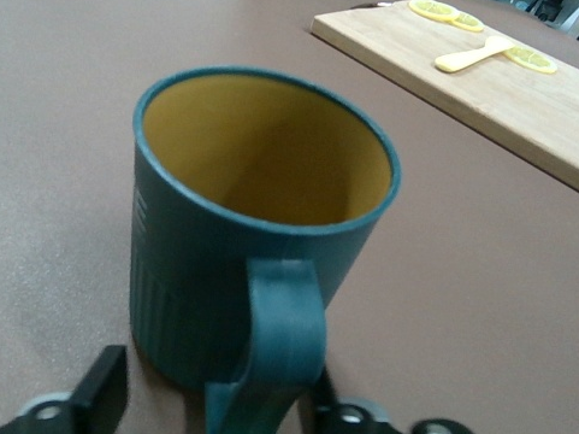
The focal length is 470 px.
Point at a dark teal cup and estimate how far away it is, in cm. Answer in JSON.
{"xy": [266, 180], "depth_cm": 19.8}
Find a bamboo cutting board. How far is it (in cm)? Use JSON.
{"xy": [560, 119], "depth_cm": 40.3}
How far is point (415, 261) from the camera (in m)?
0.26
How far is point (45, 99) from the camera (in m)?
0.30
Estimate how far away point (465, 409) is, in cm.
19.5
